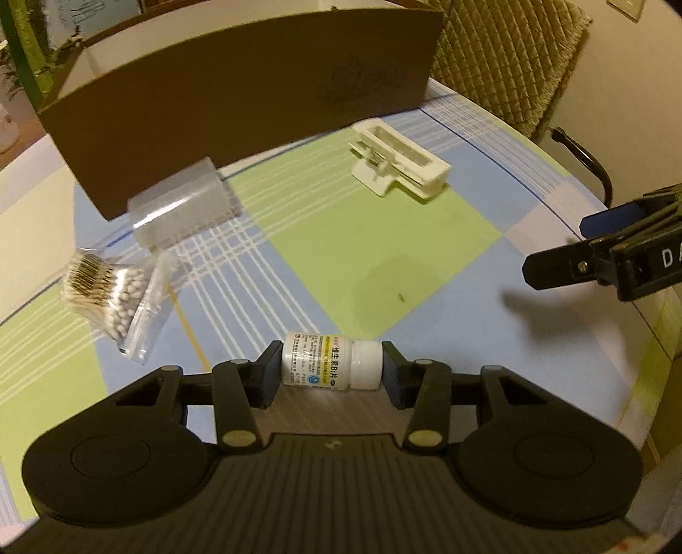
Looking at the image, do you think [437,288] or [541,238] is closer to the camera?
[437,288]

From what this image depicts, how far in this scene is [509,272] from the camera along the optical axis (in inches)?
8.00

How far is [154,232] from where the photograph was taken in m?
0.20

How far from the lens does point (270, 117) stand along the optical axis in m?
0.23

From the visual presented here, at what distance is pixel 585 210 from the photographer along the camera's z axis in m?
0.24

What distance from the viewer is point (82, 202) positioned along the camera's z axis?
231mm

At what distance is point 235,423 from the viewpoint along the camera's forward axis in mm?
65

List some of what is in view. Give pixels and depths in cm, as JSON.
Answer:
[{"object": "checked tablecloth", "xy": [384, 239], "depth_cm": 21.6}]

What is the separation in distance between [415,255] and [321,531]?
189 mm

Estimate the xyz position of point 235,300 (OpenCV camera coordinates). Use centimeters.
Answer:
(-6.0, 1.9, 19.0)

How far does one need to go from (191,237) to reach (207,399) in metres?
0.15

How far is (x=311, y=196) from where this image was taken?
0.775 ft

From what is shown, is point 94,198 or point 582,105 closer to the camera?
point 94,198

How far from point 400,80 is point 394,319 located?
229 millimetres

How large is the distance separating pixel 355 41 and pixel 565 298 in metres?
0.26

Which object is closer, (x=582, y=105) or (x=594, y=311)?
(x=594, y=311)

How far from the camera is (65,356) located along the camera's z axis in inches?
6.29

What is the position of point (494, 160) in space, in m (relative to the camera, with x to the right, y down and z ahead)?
(0.159, -0.108, 0.270)
